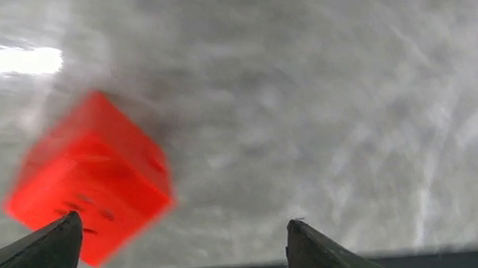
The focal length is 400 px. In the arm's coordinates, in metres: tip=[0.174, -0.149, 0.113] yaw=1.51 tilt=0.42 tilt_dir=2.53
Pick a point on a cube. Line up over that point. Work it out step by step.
Cube: at (95, 166)
Going straight down, the gripper lands at: (151, 122)
Error right in the image: about -0.031 m
Error up in the image: about 0.006 m (as if seen from straight overhead; perspective puts the point's pixel below the landing spot)
Image right, in the arm's axes = (cos(yaw), sin(yaw)) = (cos(1.51), sin(1.51)) = (0.061, 0.998)
Image up, in the arm's axes = (-sin(yaw), cos(yaw)) = (-0.998, 0.061)
Move = error right * image right + error up * image up = -0.031 * (0.061, 0.998) + 0.006 * (-0.998, 0.061) = (-0.008, -0.031) m
Goal = tip + move = (0.174, -0.149) + (-0.008, -0.031) = (0.166, -0.180) m
Distance to move = sqrt((-0.008)^2 + (-0.031)^2) = 0.032 m
Already lined up (within 0.02 m)? 0.032 >= 0.02, so no
